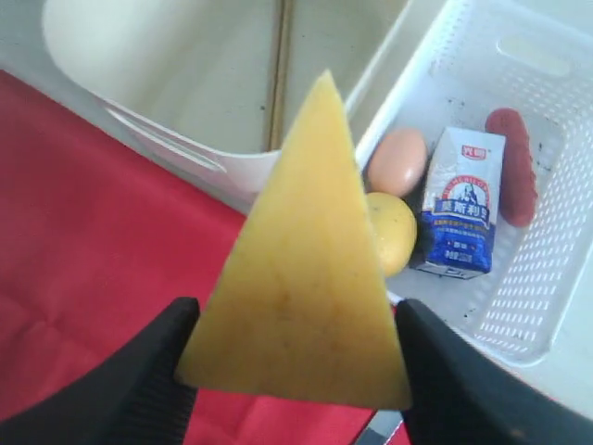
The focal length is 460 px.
Input: Compute the depth of pixel column 296, row 14 in camera coordinates. (Unit: millimeters)
Output: 411
Input: Estimate the real-world distance between pixel column 466, row 243 and pixel column 296, row 14. (Unit: millimeters)
Output: 250
Input: How far is pixel column 414, row 276 from me, looking through this camera in millimeters?
Output: 345
